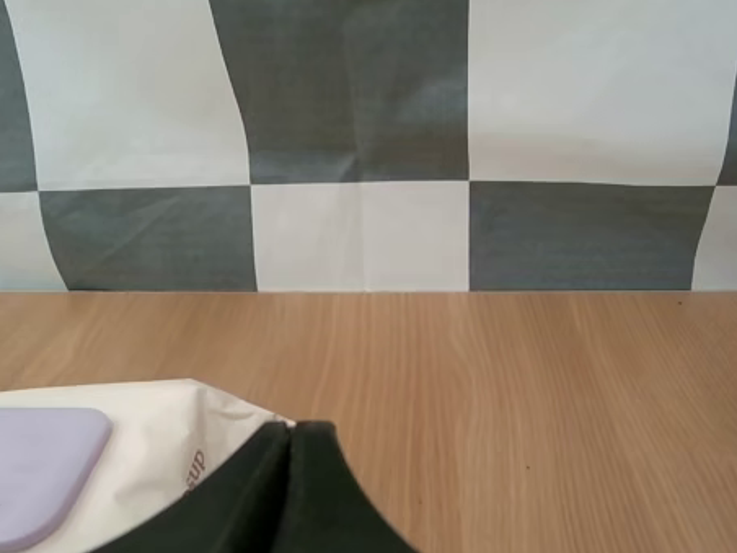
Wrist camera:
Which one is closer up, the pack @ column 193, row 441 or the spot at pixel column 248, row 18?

The pack @ column 193, row 441.

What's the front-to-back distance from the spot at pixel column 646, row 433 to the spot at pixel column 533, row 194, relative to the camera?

3.9 inches.

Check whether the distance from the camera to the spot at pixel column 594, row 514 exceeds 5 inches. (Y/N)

Y.

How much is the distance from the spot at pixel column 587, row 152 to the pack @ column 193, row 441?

11.8 inches.

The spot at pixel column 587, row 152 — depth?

15.9 inches.

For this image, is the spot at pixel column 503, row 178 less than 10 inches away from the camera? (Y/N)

N.

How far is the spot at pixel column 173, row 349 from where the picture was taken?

16.2 inches.

